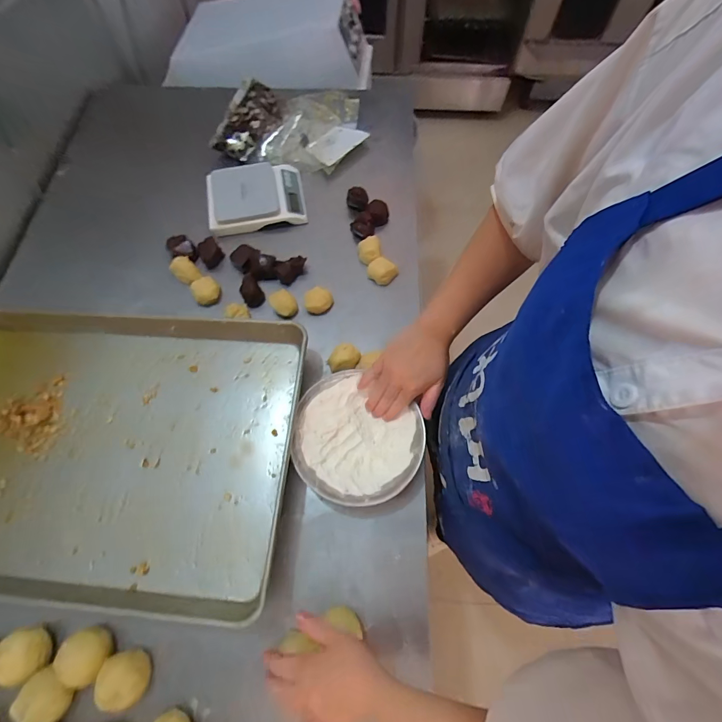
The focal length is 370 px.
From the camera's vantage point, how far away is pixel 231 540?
0.50m

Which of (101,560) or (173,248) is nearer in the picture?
(101,560)

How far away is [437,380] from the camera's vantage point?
1.708ft

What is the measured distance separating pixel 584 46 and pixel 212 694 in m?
2.47

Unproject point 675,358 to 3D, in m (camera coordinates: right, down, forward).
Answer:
(0.145, -0.001, 0.171)

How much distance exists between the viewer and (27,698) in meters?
0.42

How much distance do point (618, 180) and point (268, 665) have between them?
574 millimetres

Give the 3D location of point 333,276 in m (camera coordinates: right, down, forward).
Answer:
(-0.052, -0.161, 0.707)

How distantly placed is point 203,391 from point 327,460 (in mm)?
227

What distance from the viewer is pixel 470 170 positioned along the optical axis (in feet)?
5.77

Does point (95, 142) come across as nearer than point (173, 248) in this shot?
No

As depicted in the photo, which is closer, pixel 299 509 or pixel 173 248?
pixel 299 509

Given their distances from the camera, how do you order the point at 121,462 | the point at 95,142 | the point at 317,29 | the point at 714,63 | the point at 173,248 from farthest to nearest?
the point at 317,29 → the point at 95,142 → the point at 173,248 → the point at 121,462 → the point at 714,63

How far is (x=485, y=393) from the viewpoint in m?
0.35

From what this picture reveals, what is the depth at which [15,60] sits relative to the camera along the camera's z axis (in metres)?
0.68

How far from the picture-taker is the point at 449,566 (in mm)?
1163

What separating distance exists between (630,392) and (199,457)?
53.7 cm

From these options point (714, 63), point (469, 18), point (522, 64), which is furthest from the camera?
point (522, 64)

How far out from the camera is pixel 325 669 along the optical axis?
14.96 inches

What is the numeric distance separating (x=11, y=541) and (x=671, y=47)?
860mm

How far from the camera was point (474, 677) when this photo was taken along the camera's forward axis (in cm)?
96.5

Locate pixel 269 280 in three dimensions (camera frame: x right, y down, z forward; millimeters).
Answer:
(-172, -151, 696)

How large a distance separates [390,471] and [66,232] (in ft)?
3.06
